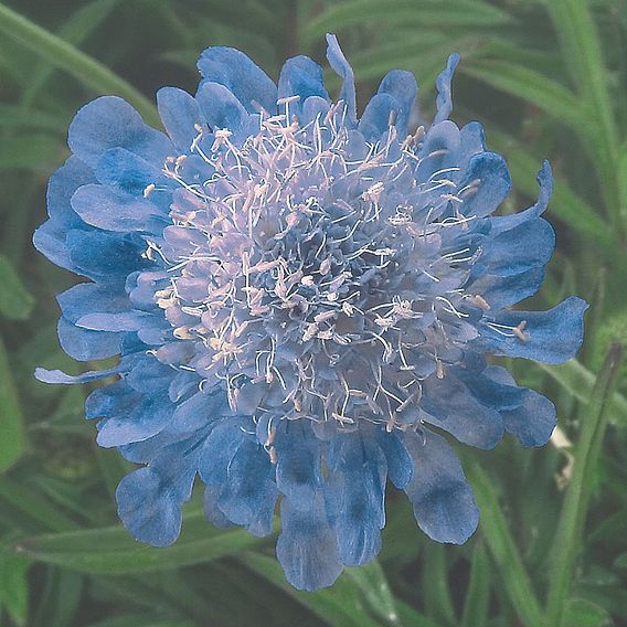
> Grasp planning: width of the flower center at column 317, row 268 (cm)? A rough figure will do. Answer in JSON.
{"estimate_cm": 4}
> What's the camera depth reading for the flower center at column 317, row 268 (cm)? A rough figure will do. Answer in JSON.
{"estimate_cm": 16}
> what is distance of the blue petal at column 355, row 497 to the camera
Report lengths in cm. A rough figure will do. Answer in JSON.
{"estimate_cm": 16}
